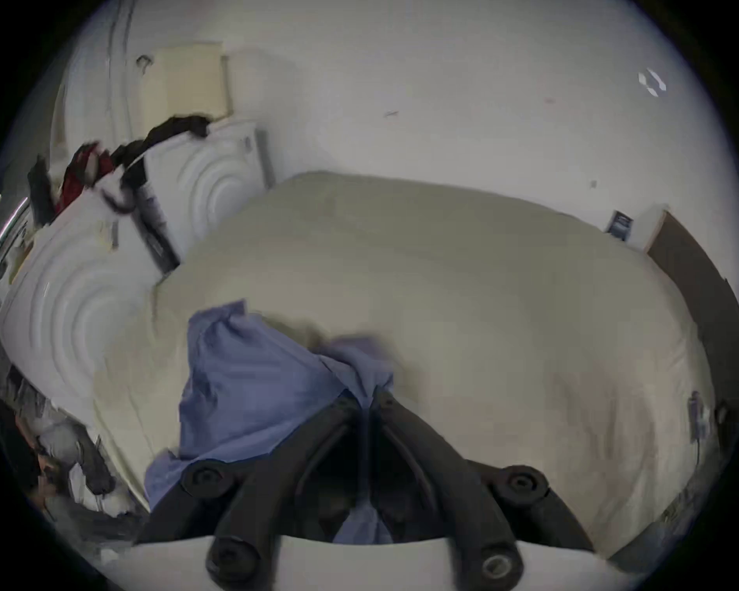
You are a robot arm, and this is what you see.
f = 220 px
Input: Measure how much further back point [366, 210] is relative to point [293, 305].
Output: Roughly 0.222 m.
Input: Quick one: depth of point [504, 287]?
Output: Roughly 0.361 m.
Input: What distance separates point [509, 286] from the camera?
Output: Roughly 0.364 m.
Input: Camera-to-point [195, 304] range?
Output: Roughly 0.359 m.
